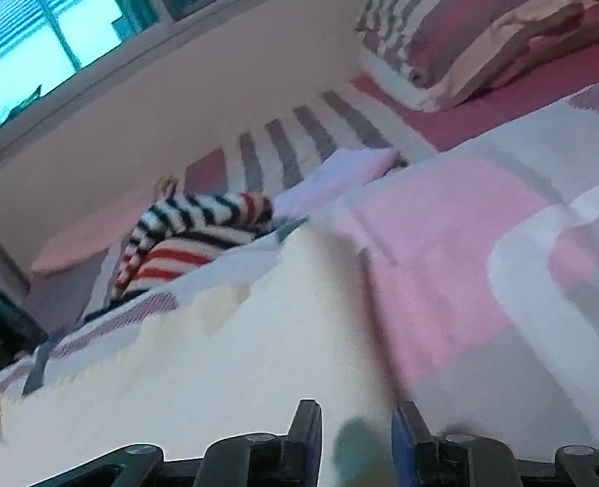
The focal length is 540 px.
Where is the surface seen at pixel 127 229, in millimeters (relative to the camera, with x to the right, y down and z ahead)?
(-508, -45, 1541)

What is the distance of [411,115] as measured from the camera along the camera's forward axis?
1.249 m

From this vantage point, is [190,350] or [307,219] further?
[307,219]

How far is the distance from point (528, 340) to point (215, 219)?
2.262 feet

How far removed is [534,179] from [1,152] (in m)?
1.941

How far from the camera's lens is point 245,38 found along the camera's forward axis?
173.1 centimetres

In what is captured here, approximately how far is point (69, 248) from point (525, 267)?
1.651 m

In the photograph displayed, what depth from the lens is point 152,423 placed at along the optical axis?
0.261 m

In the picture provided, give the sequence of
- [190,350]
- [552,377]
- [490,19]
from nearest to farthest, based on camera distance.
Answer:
[552,377]
[190,350]
[490,19]

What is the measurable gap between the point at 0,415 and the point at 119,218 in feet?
4.471

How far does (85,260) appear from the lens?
1.550m

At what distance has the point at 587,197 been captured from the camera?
0.255 metres

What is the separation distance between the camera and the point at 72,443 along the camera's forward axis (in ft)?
0.919

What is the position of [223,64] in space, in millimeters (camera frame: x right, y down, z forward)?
(-264, -603, 1756)

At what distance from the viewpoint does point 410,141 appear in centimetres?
112.8

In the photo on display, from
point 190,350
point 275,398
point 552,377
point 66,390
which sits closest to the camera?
point 552,377

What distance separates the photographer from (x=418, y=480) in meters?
0.088

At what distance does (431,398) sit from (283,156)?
1.262m

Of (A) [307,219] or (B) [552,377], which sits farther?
(A) [307,219]

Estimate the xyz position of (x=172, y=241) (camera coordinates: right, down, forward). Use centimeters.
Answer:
(-19.9, -0.5, 83.5)

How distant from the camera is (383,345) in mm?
236

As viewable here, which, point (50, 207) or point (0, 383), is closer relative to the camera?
point (0, 383)

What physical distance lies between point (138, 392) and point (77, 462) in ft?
0.178
